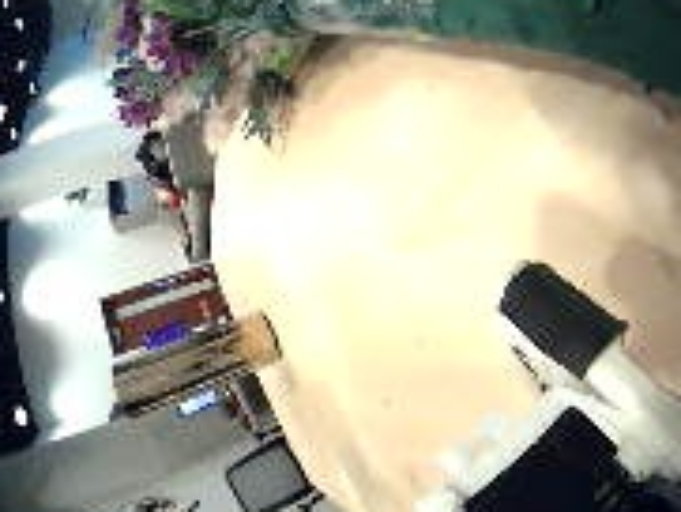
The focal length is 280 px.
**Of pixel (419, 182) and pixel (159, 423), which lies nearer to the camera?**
Pixel (419, 182)

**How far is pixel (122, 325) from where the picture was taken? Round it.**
Approximately 3.49 m

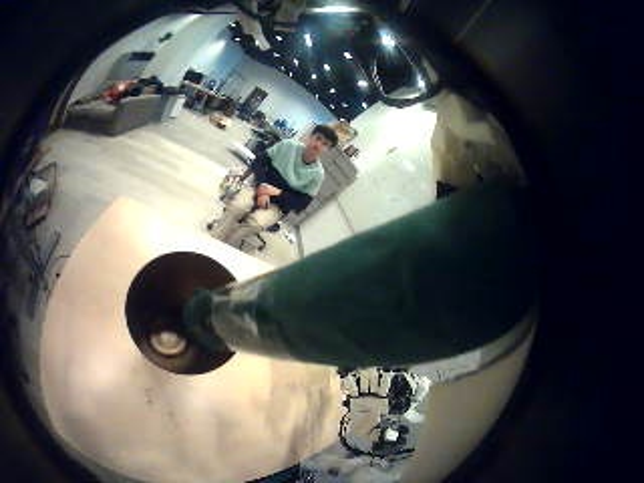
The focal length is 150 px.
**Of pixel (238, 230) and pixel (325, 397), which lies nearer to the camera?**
Pixel (325, 397)

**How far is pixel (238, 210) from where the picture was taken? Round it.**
Approximately 1.03 m

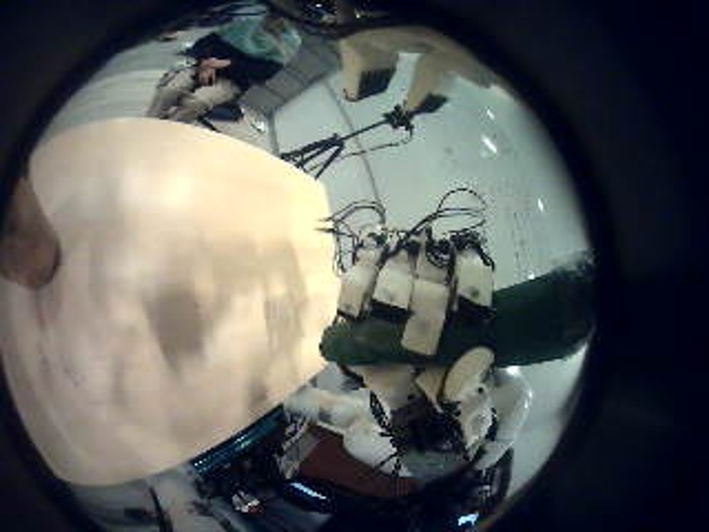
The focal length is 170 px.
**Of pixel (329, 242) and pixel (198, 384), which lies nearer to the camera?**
Pixel (198, 384)

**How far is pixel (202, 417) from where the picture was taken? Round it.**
Approximately 0.26 m

